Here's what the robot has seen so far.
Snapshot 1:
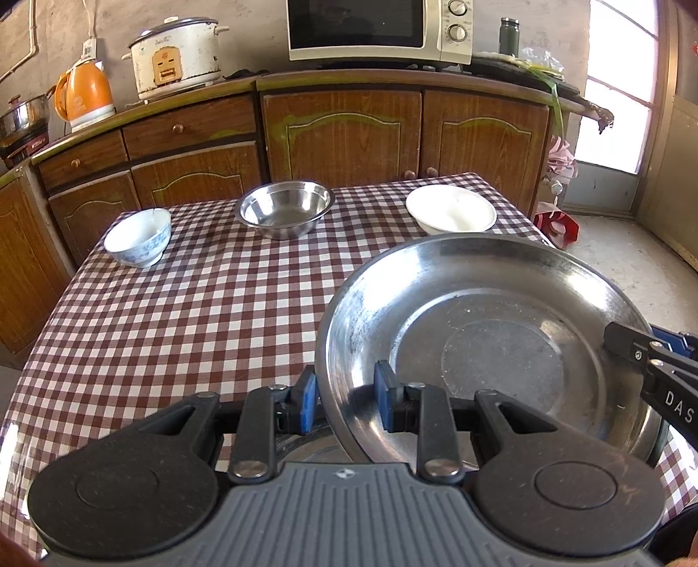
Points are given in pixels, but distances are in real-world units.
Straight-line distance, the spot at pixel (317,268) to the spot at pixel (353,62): 591mm.
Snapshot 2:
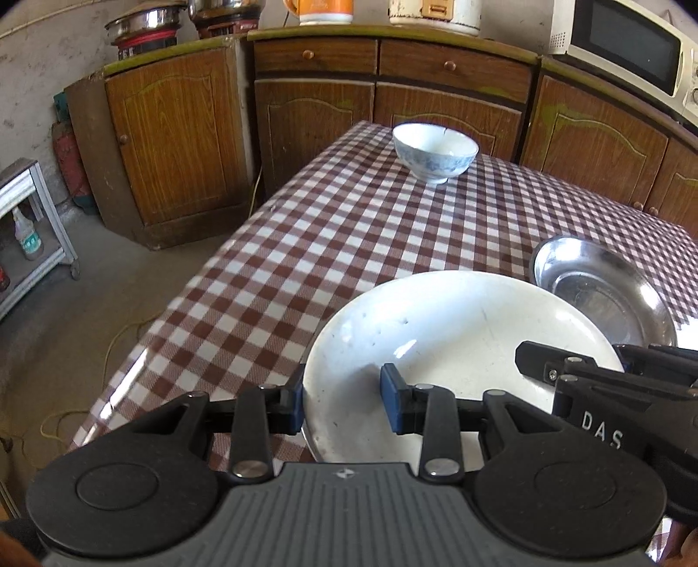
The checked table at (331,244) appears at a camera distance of 339mm.
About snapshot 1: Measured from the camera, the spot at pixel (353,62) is 665mm away.
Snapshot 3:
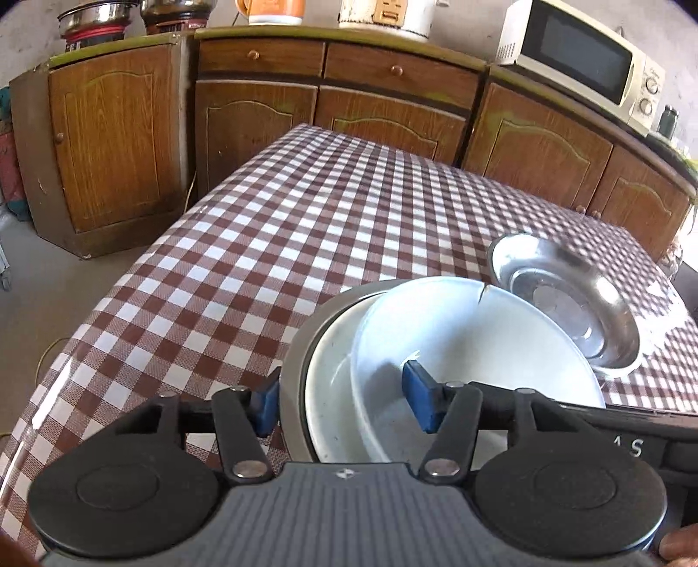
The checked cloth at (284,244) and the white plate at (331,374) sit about 211mm from each other.
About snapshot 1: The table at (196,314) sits 398mm from the camera.
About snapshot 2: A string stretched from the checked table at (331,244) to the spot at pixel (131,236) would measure 1097mm.
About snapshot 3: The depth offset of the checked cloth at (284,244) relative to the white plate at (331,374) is 189mm.
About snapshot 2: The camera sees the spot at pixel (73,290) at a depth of 886mm.
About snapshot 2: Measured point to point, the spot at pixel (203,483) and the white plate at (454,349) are 156mm apart.
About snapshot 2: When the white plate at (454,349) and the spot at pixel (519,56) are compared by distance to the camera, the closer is the white plate at (454,349).
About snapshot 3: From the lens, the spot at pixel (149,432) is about 77mm away.
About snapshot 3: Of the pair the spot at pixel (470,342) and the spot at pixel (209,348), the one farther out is the spot at pixel (209,348).
